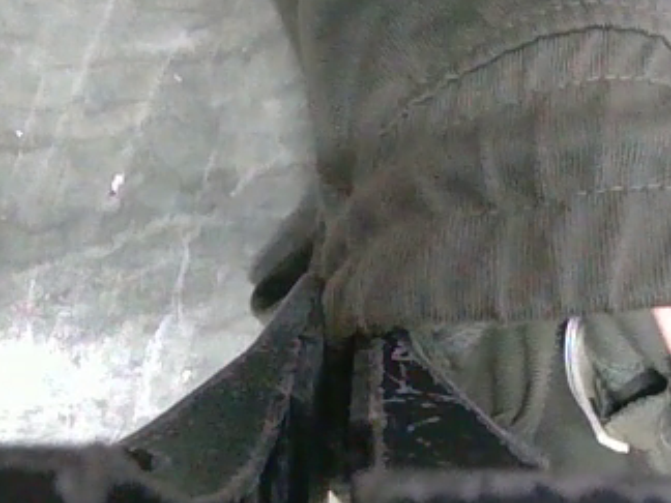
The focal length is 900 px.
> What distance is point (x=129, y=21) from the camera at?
7.5 inches
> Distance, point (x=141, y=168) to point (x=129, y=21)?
1.3 inches
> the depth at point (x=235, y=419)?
3.6 inches
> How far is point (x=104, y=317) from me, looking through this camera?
8.3 inches
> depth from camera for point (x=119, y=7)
7.5 inches
